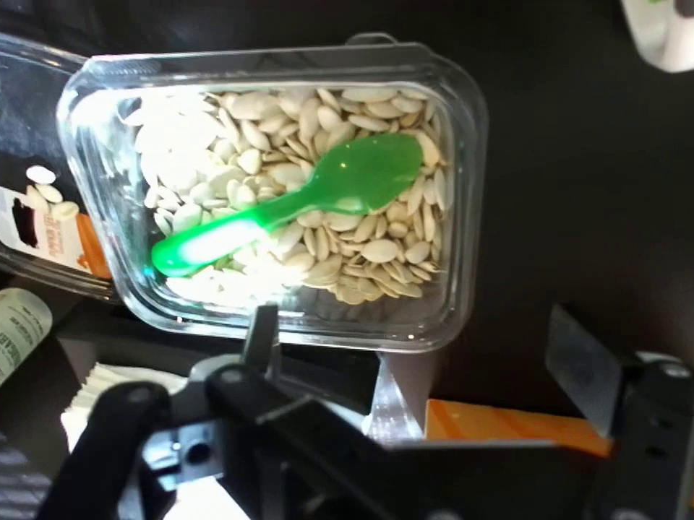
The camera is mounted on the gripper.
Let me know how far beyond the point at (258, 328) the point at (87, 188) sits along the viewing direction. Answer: About 0.157 meters
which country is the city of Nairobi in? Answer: Kenya
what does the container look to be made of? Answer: clear plastic
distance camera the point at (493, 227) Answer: About 0.304 meters
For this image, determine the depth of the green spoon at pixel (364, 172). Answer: About 0.277 meters
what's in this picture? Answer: A top-down wrist view of an open container of pale seeds with a green spoon lying on them, with black gripper jaws along the bottom edge.
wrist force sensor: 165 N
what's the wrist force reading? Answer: 165 N
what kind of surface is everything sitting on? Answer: a dark, nearly black surface
